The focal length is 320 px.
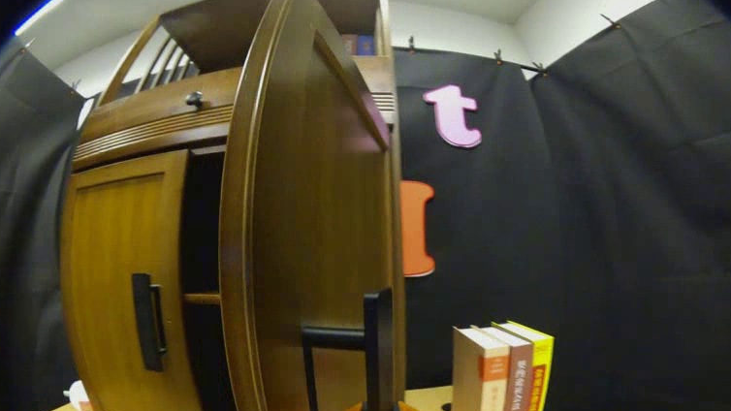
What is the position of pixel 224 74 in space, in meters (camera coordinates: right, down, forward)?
(-0.232, -0.261, 0.441)

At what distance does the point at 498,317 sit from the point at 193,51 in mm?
1416

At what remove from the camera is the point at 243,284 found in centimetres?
12.6

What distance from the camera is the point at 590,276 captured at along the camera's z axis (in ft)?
2.614

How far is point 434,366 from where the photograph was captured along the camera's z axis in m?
0.840

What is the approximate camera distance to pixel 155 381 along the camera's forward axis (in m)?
0.320

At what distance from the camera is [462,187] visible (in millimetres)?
986

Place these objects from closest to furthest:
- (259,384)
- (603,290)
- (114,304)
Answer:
(259,384), (114,304), (603,290)

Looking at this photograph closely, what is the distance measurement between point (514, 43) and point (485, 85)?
0.914m

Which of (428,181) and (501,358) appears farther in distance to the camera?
(428,181)

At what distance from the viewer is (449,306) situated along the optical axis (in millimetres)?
891

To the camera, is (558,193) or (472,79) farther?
(472,79)

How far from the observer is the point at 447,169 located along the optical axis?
3.276 feet

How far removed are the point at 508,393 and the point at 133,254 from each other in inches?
25.03

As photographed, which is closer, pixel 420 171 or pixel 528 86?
pixel 420 171

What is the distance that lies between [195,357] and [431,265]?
0.728 m

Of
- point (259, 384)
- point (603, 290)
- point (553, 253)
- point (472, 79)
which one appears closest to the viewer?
point (259, 384)

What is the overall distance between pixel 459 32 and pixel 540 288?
1.650m

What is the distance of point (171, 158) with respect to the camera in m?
0.393

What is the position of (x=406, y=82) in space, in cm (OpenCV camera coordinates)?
(14.6, -52.6, 107.4)

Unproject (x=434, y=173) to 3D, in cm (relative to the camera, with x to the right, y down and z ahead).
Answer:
(22.3, -12.5, 99.3)

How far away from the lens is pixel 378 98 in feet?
1.386

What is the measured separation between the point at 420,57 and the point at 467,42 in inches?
26.84
